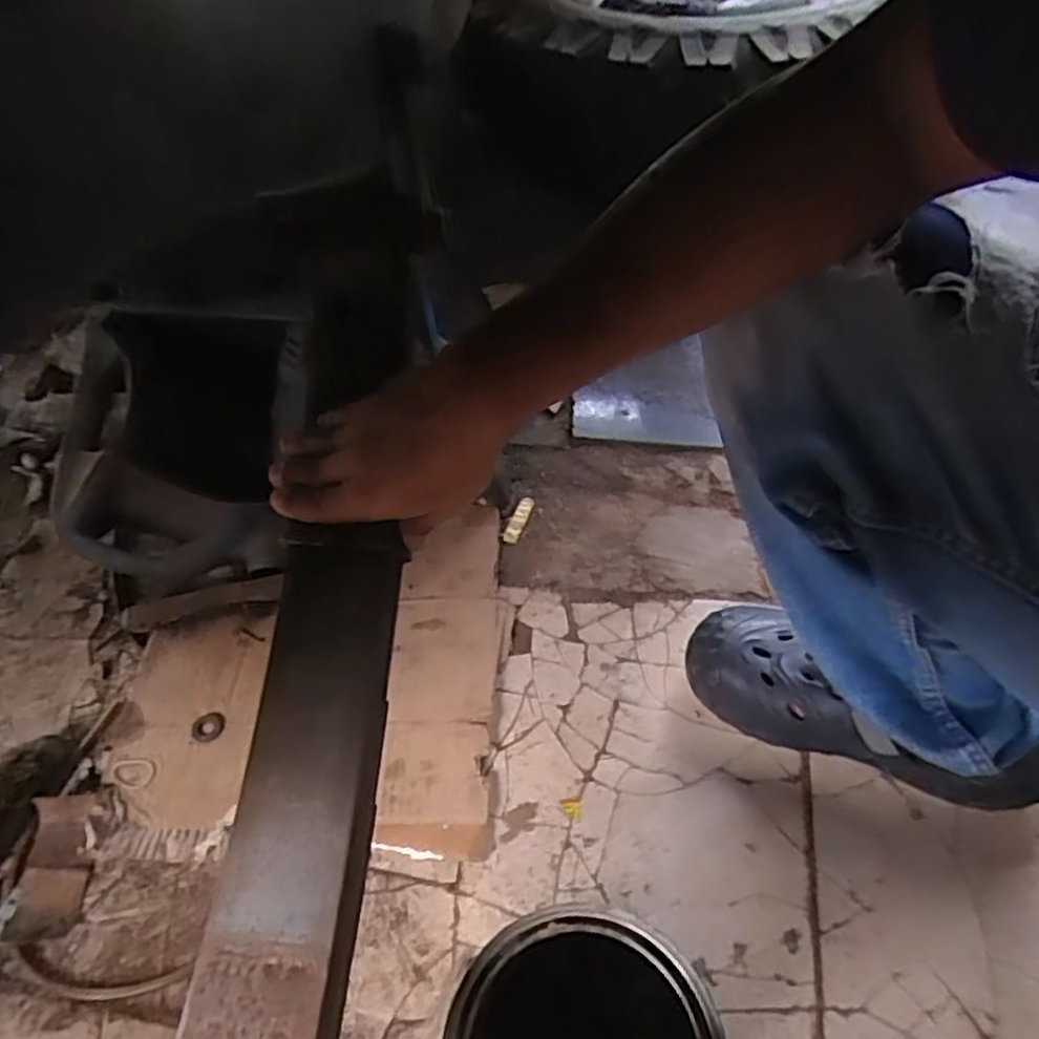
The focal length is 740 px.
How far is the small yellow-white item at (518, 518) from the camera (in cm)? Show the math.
Edge pixels: (529, 497), (505, 544)
Actual span ≈ 5.8 cm
Span in the image = √((529 - 505)² + (544 - 497)²) = 53 px
Distance = focal length × actual span / span in the image = 740 × 5.8 / 53 = 81.0 cm
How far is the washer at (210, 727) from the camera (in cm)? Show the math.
Edge pixels: (191, 727), (225, 727)
Actual span ≈ 3.1 cm
Span in the image = 225 - 191 = 34 px
Distance = focal length × actual span / span in the image = 740 × 3.1 / 34 = 67.5 cm
